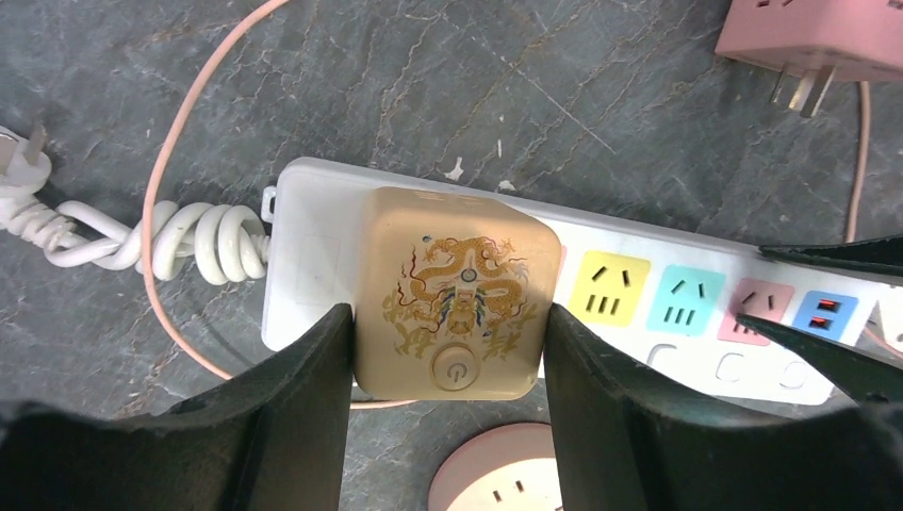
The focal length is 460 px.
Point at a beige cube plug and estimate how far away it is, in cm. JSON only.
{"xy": [459, 254], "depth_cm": 12.2}
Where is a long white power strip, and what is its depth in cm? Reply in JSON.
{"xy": [656, 282], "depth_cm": 21.1}
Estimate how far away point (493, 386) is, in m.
0.13
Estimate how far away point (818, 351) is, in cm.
17.7
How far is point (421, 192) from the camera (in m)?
0.15
